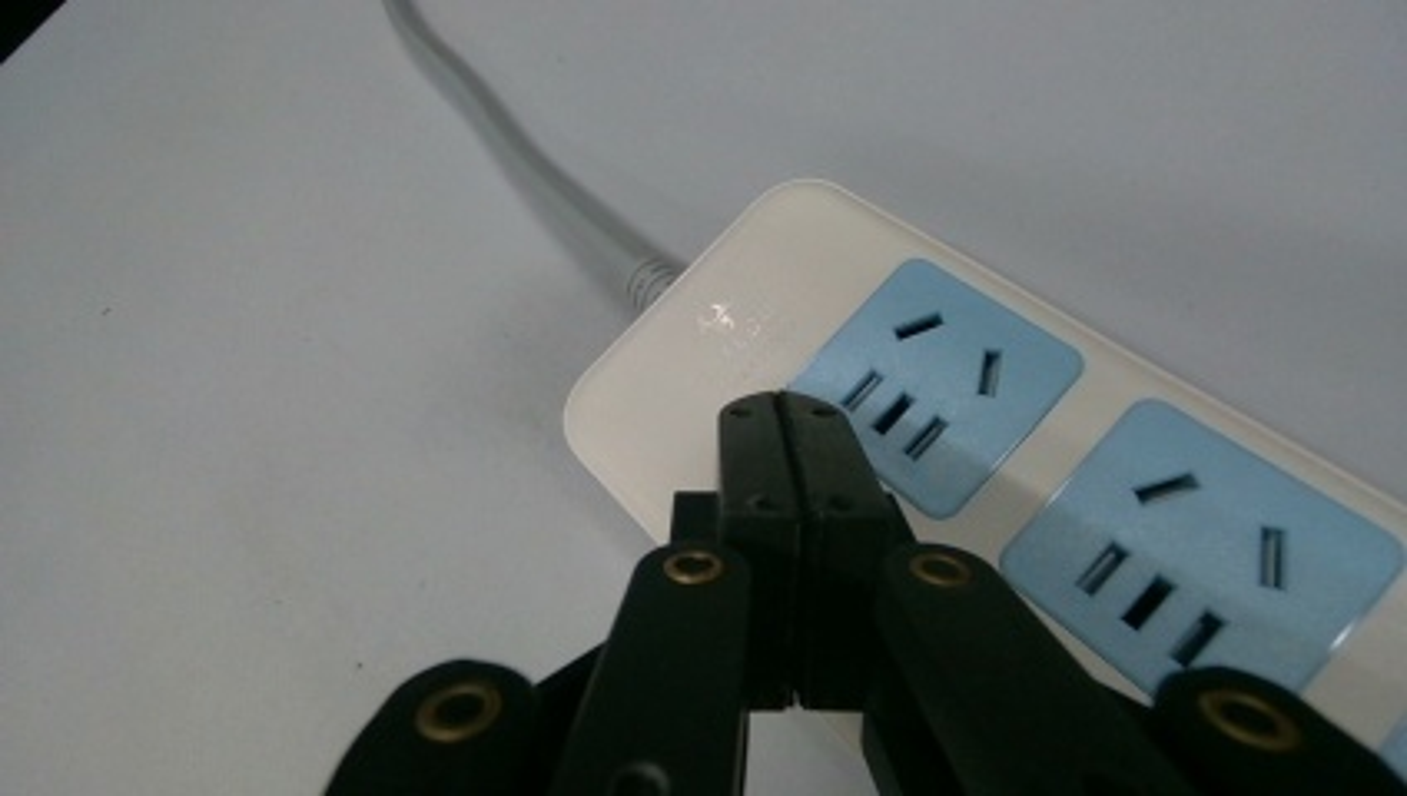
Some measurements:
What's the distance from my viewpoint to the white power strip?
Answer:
10 cm
